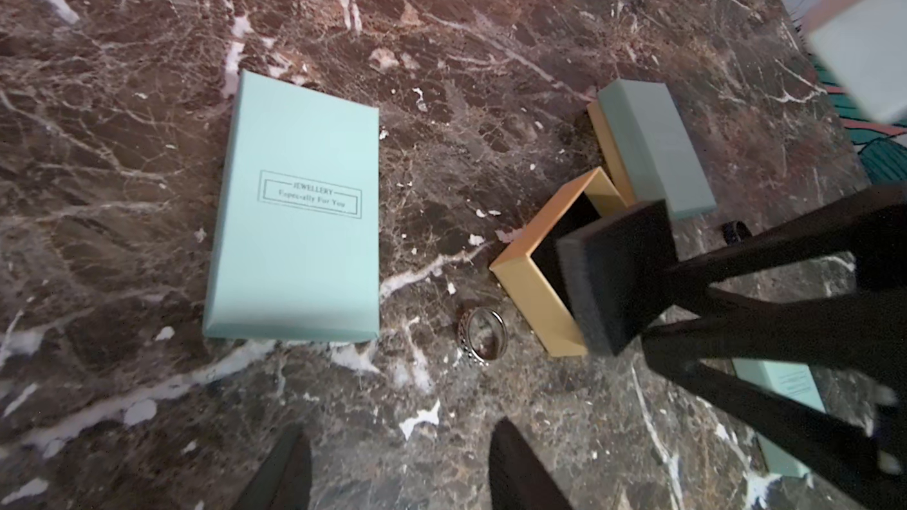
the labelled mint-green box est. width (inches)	2.0
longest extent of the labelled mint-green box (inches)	3.2
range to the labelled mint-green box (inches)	5.4
